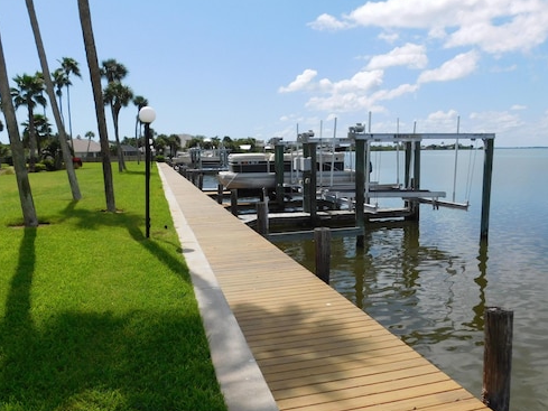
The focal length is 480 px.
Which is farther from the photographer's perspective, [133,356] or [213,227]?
[213,227]

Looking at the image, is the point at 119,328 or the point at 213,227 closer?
the point at 119,328

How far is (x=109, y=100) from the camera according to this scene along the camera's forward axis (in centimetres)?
5844

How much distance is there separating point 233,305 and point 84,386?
2.88 metres

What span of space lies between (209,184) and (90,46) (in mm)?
42290

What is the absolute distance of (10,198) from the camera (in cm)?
1926

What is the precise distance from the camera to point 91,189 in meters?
24.1

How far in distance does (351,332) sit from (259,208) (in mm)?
8288

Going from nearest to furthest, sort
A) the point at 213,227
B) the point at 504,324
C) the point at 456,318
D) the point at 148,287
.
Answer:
the point at 504,324, the point at 148,287, the point at 456,318, the point at 213,227

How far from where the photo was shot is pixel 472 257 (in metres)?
16.2

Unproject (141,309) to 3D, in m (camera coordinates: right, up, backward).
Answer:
(-1.72, -1.36, -6.28)

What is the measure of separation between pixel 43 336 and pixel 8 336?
38cm

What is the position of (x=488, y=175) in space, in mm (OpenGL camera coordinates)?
(8074, 1132, -18163)

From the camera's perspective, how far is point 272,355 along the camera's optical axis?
5109 millimetres

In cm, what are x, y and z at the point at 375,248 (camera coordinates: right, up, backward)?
(373, -156, -1756)

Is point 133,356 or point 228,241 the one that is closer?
point 133,356

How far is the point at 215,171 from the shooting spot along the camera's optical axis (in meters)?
47.6

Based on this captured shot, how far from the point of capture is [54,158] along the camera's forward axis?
58.5 m

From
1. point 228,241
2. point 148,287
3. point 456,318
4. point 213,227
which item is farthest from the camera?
point 213,227

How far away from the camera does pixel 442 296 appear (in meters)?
11.7

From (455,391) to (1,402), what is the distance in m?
3.92

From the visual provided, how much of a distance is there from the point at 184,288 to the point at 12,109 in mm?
7419

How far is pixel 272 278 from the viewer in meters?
8.32
